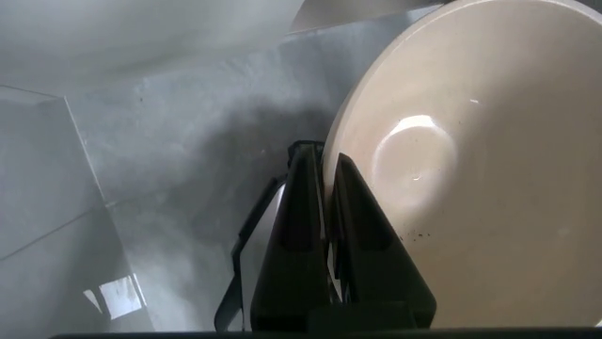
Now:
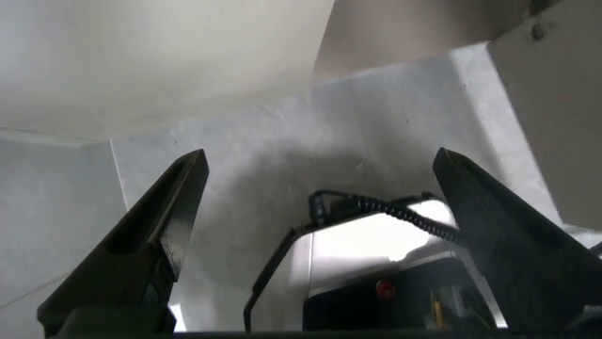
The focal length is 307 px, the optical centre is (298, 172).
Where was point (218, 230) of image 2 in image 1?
[192, 188]
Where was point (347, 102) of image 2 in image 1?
[314, 58]
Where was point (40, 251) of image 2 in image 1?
[18, 213]
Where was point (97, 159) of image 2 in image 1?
[55, 119]
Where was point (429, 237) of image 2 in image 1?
hidden
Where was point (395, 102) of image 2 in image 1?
[358, 59]
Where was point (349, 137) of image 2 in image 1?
[316, 94]
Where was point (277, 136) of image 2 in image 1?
[246, 92]
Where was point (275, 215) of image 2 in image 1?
[247, 170]
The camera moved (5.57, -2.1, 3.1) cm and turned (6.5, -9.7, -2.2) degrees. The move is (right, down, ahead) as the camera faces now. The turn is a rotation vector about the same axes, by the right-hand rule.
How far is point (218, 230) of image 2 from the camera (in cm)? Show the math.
Match in image 1: (192, 188)
Lens distortion: small
Without the rotation = (192, 188) rotated by (-6.5, 9.7, 2.2) degrees = (245, 219)
Shift in x = 245 - 218 = 27 px
Pixels from centre = 245 - 298 = -53 px
Depth = (focal length × move right - pixels from centre × move ahead) / shift = (307 × 5.57 - (-53) × 3.1) / 27 = (1709.99 - (-164.3)) / 27 = 1874.29 / 27 = 69.4 cm
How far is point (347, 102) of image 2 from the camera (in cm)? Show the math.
Match in image 1: (314, 58)
Lens distortion: small
Without the rotation = (314, 58) rotated by (-6.5, 9.7, 2.2) degrees = (369, 96)
Shift in x = 369 - 347 = 22 px
Pixels from centre = 369 - 298 = 71 px
Depth = (focal length × move right - pixels from centre × move ahead) / shift = (307 × 5.57 - 71 × 3.1) / 22 = (1709.99 - 220.1) / 22 = 1489.89 / 22 = 67.7 cm
